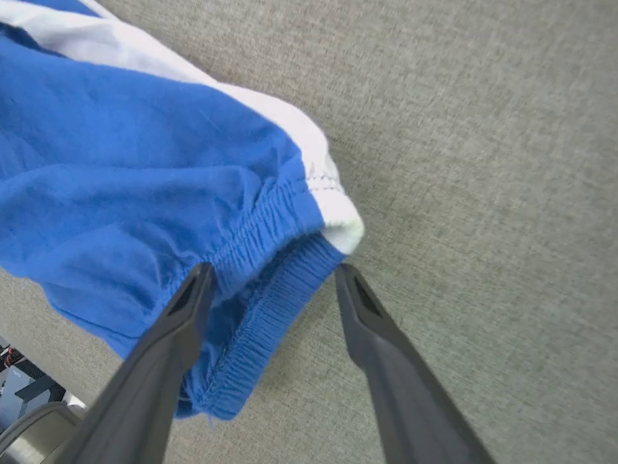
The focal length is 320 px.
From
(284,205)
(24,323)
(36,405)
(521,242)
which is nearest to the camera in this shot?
(284,205)

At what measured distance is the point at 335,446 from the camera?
0.150 metres

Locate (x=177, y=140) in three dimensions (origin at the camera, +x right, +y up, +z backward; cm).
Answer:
(-5.5, 3.8, -12.8)

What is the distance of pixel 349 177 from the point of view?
0.134 metres

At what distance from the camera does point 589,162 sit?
0.405 ft

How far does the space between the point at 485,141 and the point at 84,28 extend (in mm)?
178

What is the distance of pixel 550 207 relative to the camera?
0.411 feet

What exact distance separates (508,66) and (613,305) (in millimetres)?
97

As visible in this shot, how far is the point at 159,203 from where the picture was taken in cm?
13.0

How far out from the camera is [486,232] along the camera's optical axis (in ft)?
0.422

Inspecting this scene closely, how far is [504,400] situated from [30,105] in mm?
250

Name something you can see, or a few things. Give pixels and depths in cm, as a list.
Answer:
- waistband [257, 226]: 11.1 cm
- garment [91, 162]: 13.8 cm

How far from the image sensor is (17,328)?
190mm

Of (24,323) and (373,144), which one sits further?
(24,323)

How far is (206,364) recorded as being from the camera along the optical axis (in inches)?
4.76

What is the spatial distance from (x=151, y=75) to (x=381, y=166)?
10.2cm

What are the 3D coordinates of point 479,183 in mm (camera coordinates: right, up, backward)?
(65, 18, -128)

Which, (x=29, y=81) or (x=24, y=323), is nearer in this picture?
(x=29, y=81)
